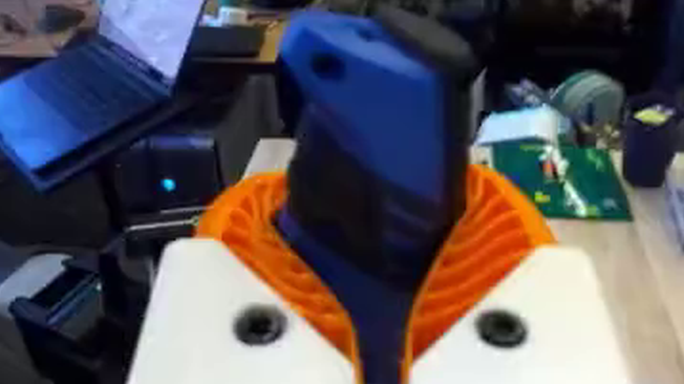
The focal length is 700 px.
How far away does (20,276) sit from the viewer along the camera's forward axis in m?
0.494

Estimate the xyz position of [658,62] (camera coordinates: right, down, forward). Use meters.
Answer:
(1.112, -0.457, 2.401)

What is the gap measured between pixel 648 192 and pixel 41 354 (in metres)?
0.702

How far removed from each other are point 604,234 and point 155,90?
2.393 ft

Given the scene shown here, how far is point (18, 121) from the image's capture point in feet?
3.655

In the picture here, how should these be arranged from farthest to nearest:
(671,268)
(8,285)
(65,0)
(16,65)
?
1. (65,0)
2. (16,65)
3. (671,268)
4. (8,285)

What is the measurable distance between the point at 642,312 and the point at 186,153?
106.4 cm

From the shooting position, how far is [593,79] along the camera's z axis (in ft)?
3.807

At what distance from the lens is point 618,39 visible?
2529 mm

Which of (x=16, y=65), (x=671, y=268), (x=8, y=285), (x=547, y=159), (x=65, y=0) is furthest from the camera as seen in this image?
(x=65, y=0)

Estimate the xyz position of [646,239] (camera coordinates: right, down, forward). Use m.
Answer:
(0.344, 0.053, 0.788)

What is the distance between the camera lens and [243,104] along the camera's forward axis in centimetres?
172.9

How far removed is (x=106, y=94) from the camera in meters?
1.164

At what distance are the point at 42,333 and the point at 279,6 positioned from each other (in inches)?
53.33

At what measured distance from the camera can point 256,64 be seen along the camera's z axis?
1472 mm

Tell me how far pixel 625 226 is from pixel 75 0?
1.590m

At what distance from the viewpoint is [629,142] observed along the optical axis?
85.2 cm

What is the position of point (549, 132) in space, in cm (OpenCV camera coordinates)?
(29.9, -8.6, 99.6)

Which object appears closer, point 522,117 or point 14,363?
point 14,363

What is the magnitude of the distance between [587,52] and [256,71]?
1.496m

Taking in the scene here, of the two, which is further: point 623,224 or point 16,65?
point 16,65

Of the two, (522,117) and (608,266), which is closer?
(608,266)

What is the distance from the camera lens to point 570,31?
2599 millimetres
